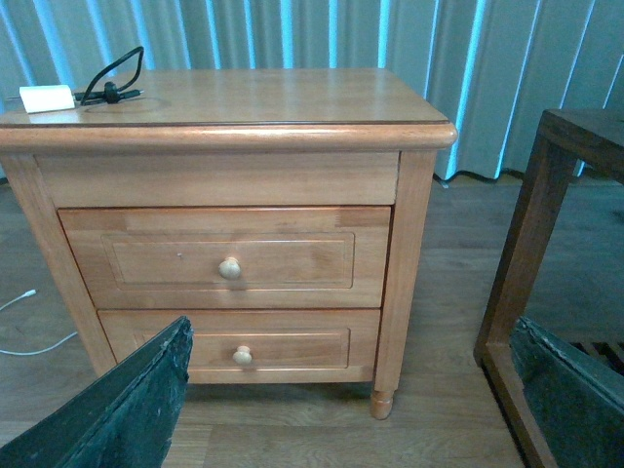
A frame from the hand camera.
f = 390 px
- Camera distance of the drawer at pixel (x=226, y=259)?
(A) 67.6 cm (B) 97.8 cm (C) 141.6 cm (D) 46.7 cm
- D
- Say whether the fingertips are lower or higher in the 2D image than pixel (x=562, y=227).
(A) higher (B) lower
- B
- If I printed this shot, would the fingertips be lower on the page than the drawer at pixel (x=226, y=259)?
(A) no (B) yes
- B
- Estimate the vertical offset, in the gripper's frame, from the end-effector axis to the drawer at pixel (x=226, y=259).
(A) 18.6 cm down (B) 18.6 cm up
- A
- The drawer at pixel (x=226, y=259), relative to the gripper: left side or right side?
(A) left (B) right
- A
